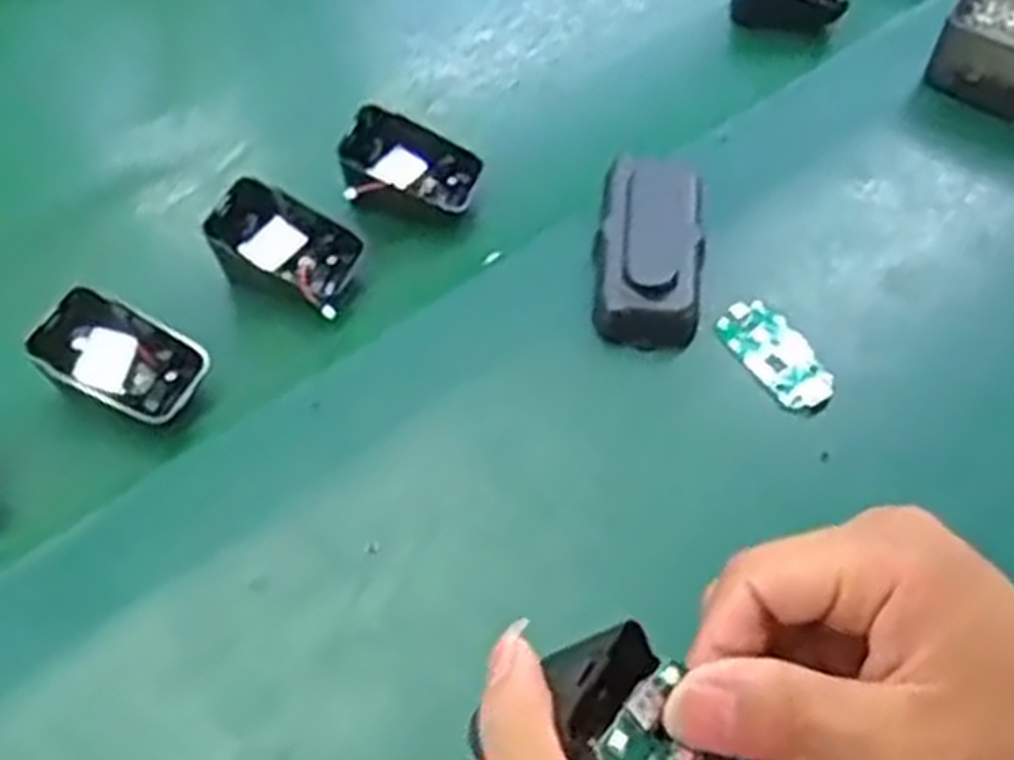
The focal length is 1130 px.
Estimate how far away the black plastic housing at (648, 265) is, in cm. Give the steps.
Endpoints: (655, 157), (639, 350)
True size: about 9.5 cm
Size in pixels = sqrt((655 - 639)^2 + (350 - 157)^2) = 194 px
Depth = focal length * true size / size in pixels = 1130 * 9.5 / 194 = 55.3 cm
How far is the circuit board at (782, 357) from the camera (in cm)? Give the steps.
Endpoints: (731, 305), (826, 407)
True size: about 6.6 cm
Size in pixels = sqrt((826 - 731)^2 + (407 - 305)^2) = 139 px
Depth = focal length * true size / size in pixels = 1130 * 6.6 / 139 = 53.7 cm
